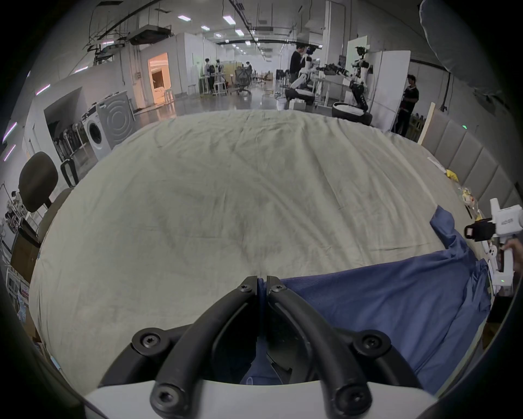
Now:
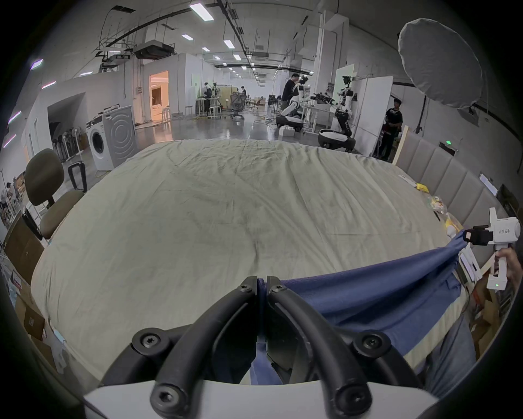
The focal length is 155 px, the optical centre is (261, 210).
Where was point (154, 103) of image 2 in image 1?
[155, 86]
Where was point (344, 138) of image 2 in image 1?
[361, 112]
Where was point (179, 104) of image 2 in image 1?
[181, 84]
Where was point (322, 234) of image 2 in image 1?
[363, 250]
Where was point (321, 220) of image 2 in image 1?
[360, 225]
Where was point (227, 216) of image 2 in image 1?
[213, 221]
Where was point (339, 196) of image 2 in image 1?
[377, 183]
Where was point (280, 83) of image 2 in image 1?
[287, 57]
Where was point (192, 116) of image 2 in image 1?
[197, 95]
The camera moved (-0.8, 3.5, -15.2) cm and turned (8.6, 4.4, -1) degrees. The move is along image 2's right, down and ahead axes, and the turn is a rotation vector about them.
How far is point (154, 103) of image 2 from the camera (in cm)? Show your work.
Same point in image 1: (155, 86)
Lens distortion: too large to triangulate
Depth by eye ≈ 479.9 cm
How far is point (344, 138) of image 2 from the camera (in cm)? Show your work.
Same point in image 1: (361, 112)
Lens distortion: too large to triangulate
Depth by eye ≈ 242.0 cm
